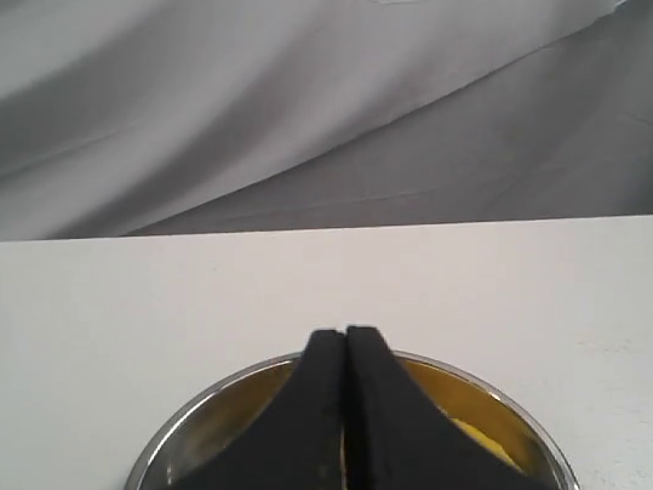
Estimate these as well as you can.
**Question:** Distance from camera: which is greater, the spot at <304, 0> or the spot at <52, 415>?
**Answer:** The spot at <304, 0>.

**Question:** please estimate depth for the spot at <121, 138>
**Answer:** 107.5 centimeters.

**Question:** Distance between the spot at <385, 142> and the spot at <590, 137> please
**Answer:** 39.5 centimeters.

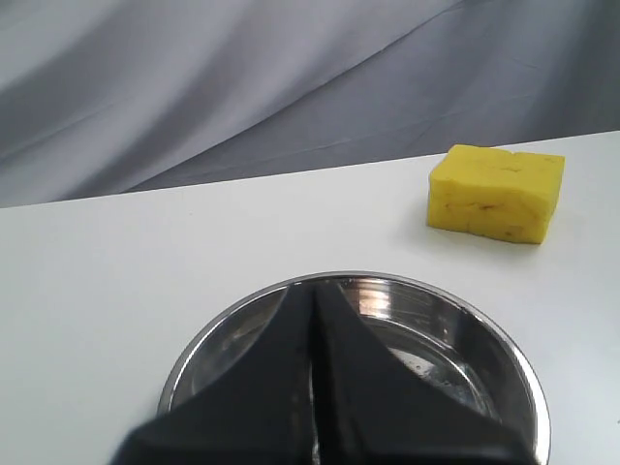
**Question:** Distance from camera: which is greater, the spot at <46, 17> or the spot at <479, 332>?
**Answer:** The spot at <46, 17>.

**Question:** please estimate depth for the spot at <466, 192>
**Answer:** 49.2 centimeters.

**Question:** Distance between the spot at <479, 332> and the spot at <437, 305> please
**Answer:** 3.7 centimeters.

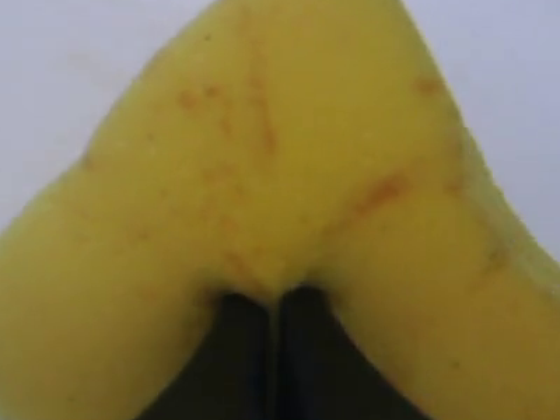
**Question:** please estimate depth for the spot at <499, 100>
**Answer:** 16.2 centimeters.

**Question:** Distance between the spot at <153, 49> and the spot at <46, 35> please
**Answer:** 2.4 centimeters.

